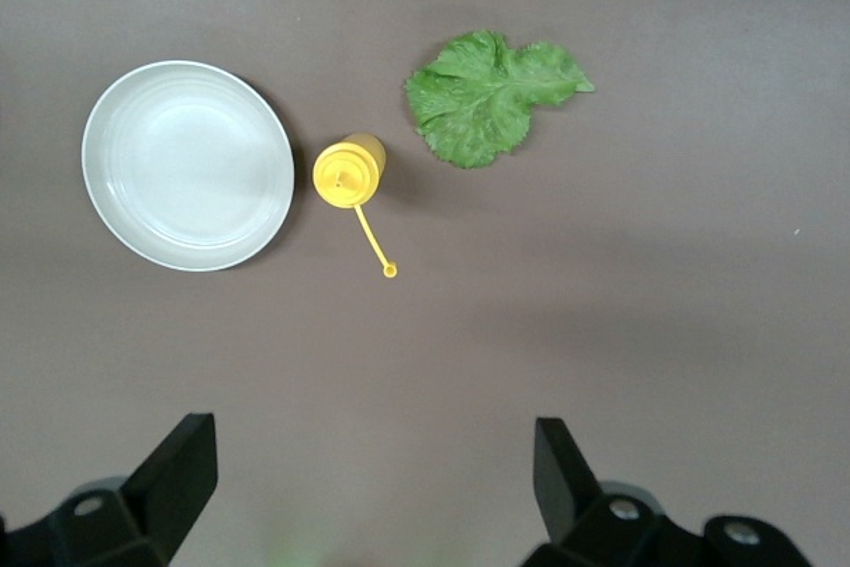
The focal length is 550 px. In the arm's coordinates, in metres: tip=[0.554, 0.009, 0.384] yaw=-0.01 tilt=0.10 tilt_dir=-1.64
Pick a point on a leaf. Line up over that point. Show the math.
Leaf: at (473, 96)
Where the gripper would land: (403, 207)
Error right in the image ≈ 0.068 m
Error up in the image ≈ 0.105 m
Image right, in the arm's axes = (cos(yaw), sin(yaw)) = (cos(-0.01), sin(-0.01)) = (1.000, -0.010)
Image up, in the arm's axes = (-sin(yaw), cos(yaw)) = (0.010, 1.000)
Move = error right × image right + error up × image up = 0.068 × (1.000, -0.010) + 0.105 × (0.010, 1.000) = (0.069, 0.104) m
New position = tip + move = (0.554, 0.009) + (0.069, 0.104) = (0.623, 0.113) m
Distance to move = √(0.069² + 0.104²) = 0.125 m
Lined up already (within 0.02 m)? 0.125 ≥ 0.02, so no
